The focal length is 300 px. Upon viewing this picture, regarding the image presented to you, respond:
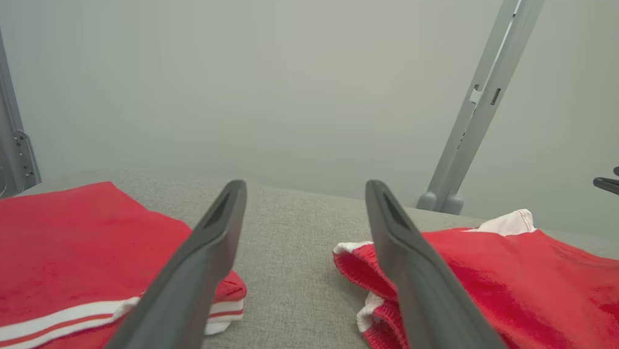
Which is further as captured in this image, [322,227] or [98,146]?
[98,146]

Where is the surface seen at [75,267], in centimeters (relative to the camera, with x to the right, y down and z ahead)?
(-14.3, 5.7, 17.3)

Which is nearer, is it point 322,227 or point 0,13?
point 322,227

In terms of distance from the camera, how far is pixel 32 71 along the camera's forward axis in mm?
582

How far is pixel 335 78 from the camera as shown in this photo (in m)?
0.61

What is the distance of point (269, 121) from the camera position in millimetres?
650

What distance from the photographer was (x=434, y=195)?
0.74 meters

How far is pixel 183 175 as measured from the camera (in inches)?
15.19

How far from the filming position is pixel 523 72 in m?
0.62

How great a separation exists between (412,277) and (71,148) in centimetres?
83.2

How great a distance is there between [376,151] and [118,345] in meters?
0.67

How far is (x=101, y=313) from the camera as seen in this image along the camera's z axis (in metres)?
0.14

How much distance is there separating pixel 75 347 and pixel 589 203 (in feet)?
3.37

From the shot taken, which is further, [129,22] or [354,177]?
[354,177]

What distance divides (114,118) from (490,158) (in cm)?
84.9

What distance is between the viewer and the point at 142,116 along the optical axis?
63.6 centimetres

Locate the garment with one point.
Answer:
(547, 306)

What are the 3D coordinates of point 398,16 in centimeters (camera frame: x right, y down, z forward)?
(16.8, -29.7, 56.9)
